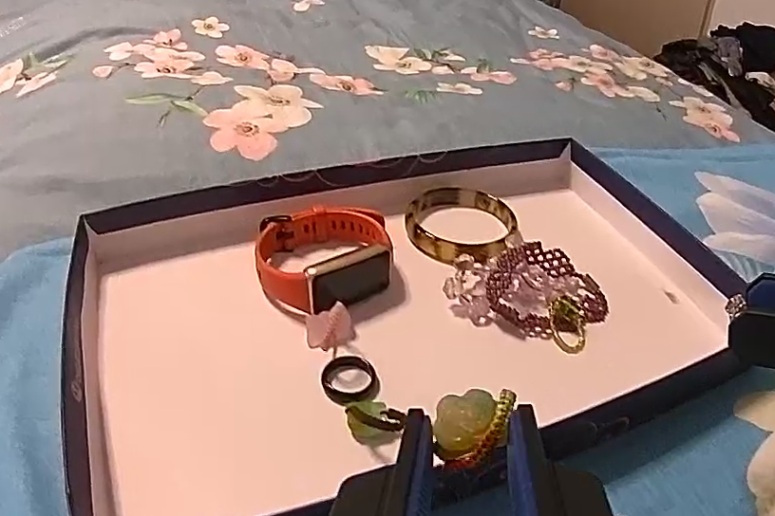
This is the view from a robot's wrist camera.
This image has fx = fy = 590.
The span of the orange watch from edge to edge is 6.2cm.
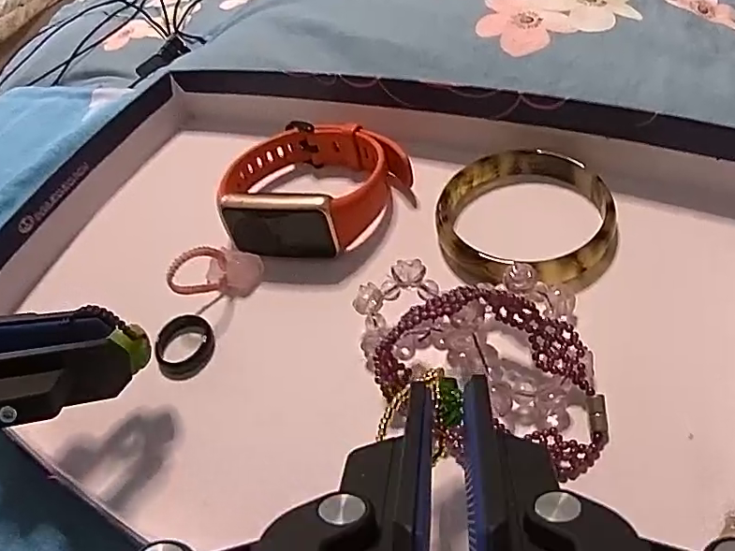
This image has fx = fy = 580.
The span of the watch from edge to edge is 6.8cm.
